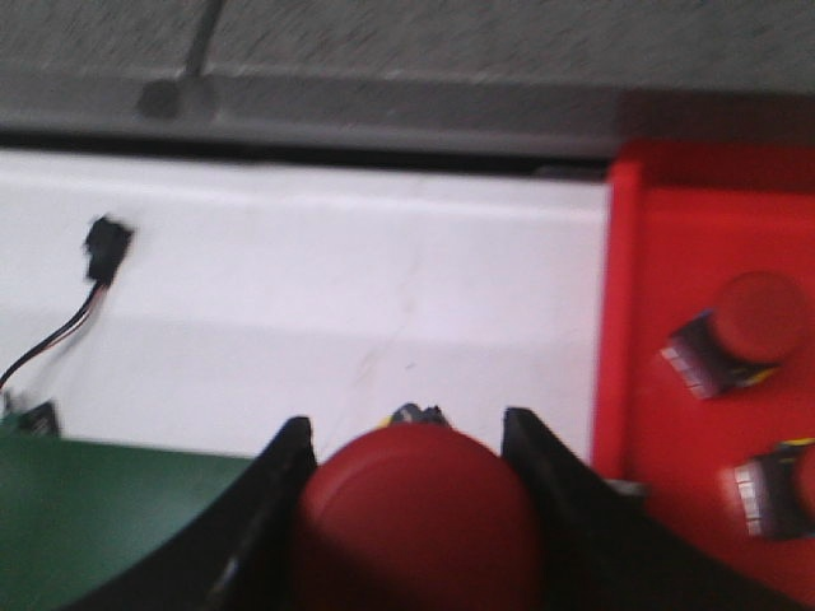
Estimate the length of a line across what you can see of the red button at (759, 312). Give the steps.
Real span ≈ 3.6 cm
Endpoints: (759, 273), (759, 362)
Span in pixels = 362 - 273 = 89 px
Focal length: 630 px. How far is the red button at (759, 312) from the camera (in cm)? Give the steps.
Distance from the camera = focal length * real span / span in pixels = 630 * 3.6 / 89 = 25.5 cm
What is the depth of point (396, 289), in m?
0.359
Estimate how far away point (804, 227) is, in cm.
33.9
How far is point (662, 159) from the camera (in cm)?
33.1
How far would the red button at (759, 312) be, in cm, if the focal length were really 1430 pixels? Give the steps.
Distance from the camera = focal length * real span / span in pixels = 1430 * 3.6 / 89 = 57.8 cm
